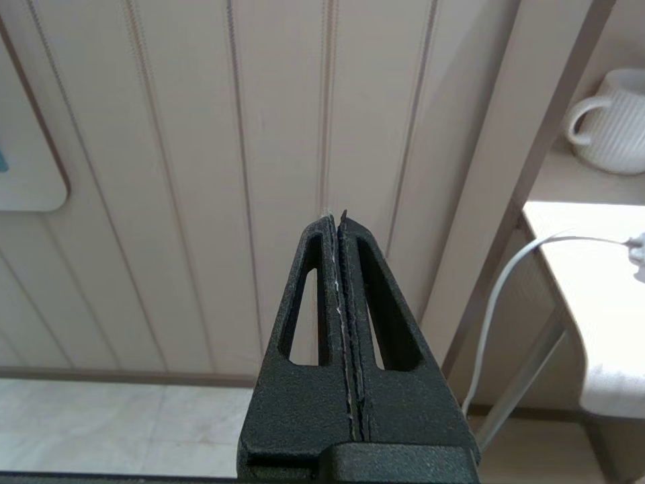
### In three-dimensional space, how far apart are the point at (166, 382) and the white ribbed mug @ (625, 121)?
I get 101.3 cm.

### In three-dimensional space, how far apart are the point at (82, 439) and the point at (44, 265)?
I get 47.5 cm.

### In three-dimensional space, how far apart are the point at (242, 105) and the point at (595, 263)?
I get 42.1 cm.

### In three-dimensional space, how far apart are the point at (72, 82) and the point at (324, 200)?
I get 35.3 cm.

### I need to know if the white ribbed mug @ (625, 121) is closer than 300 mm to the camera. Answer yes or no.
No

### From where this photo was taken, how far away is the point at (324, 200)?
It's 62.9 cm away.

